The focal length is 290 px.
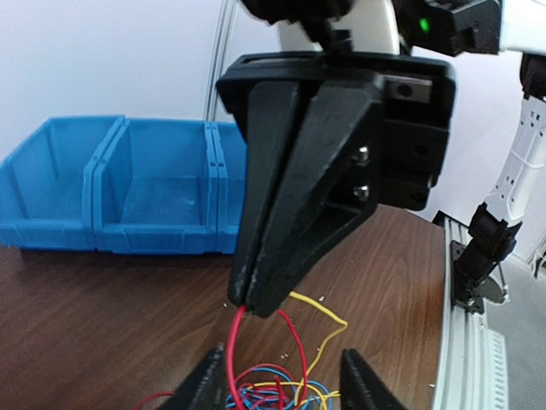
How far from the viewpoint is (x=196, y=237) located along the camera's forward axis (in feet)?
1.106

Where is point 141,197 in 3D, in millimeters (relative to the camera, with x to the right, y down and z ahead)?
(-232, -26, 441)

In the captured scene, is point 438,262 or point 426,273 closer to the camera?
point 426,273

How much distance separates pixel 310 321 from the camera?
0.328 metres

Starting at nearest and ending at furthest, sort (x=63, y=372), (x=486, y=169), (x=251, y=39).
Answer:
(x=63, y=372) < (x=486, y=169) < (x=251, y=39)

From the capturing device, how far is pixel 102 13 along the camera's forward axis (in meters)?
0.388

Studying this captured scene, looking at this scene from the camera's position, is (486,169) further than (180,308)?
Yes

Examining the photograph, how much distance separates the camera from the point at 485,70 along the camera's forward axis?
0.464m

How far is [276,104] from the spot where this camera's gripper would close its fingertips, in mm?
91

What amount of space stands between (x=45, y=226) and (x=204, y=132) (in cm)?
28.8

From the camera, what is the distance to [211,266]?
36.5cm

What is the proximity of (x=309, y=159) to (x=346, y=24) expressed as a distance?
0.061 m

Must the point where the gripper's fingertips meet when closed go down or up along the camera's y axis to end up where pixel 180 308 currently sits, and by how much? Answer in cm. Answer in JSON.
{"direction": "down", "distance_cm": 5.5}

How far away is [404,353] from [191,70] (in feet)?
2.586

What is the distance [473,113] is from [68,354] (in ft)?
2.643

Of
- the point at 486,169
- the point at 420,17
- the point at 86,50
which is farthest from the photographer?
the point at 486,169

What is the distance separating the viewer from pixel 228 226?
35.1 centimetres

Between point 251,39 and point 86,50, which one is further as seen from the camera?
point 251,39

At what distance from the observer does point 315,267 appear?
405 mm

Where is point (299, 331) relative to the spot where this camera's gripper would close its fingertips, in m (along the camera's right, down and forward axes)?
(0.021, 0.083, 0.219)

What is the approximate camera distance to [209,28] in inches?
26.07

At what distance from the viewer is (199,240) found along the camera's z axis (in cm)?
34.0

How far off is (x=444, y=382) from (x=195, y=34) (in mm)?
875

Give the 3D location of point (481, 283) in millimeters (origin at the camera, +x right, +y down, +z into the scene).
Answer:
(368, 127, 425)

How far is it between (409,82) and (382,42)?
0.021 meters

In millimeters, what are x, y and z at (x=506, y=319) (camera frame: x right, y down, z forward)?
(399, 188, 375)

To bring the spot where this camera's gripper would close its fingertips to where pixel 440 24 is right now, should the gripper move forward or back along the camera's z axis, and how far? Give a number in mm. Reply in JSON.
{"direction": "forward", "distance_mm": 38}
